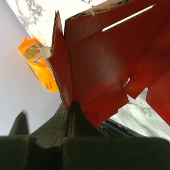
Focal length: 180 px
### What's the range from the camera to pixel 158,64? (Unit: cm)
16.1 cm.

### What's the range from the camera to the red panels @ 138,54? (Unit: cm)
16.0 cm.

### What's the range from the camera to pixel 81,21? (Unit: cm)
8.3 cm.

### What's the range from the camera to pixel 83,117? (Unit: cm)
10.5 cm.

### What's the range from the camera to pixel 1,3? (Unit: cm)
67.9 cm.

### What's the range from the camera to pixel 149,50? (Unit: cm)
15.9 cm.

